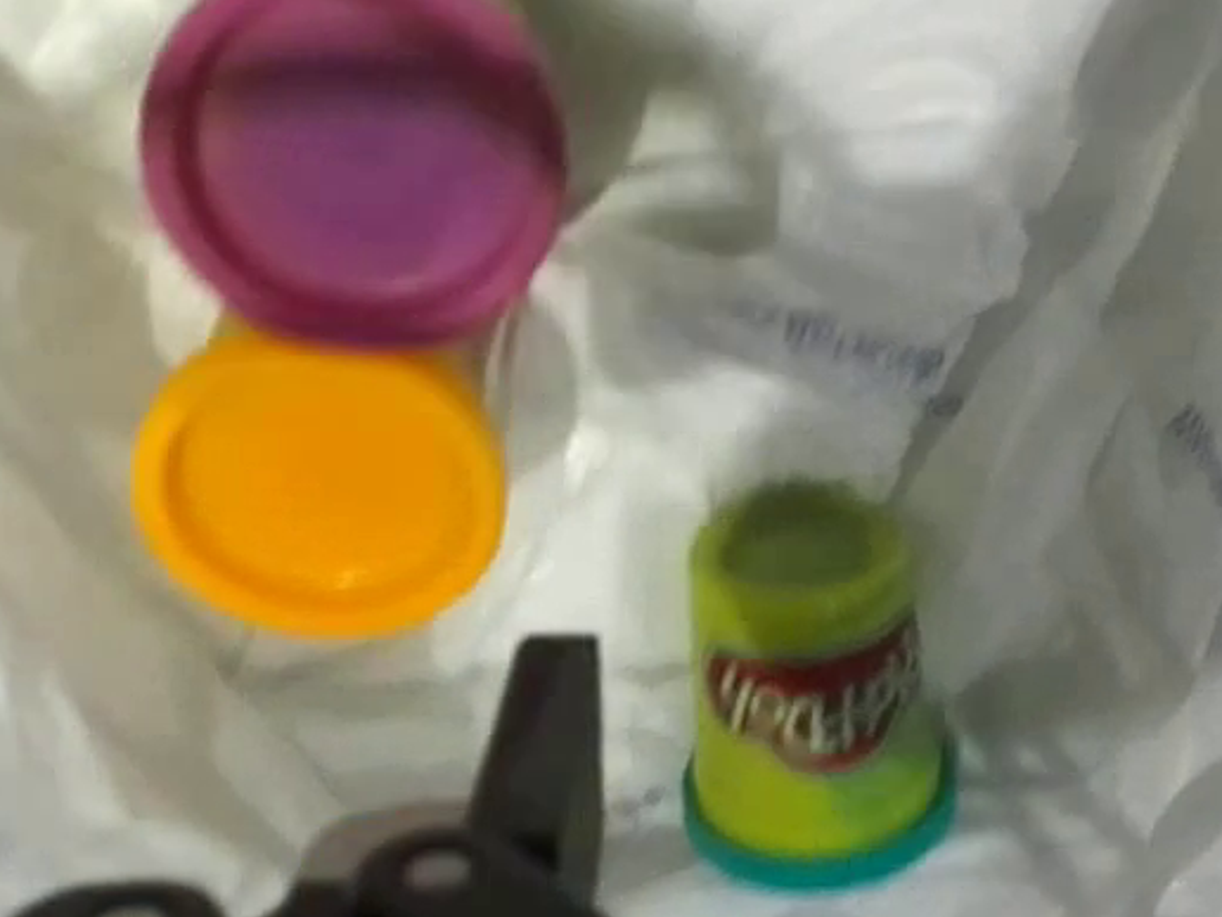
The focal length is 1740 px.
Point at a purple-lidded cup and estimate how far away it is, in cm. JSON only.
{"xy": [356, 143], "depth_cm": 21.1}
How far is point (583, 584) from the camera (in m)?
0.315
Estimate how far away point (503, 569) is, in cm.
30.9
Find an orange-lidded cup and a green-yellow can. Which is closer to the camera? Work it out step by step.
Orange-lidded cup: pixel (323, 484), depth ≈ 24.0 cm
Green-yellow can: pixel (815, 697), depth ≈ 29.4 cm
Compare the depths: 24.0 < 29.4
Closer: orange-lidded cup
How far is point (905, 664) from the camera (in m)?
0.302
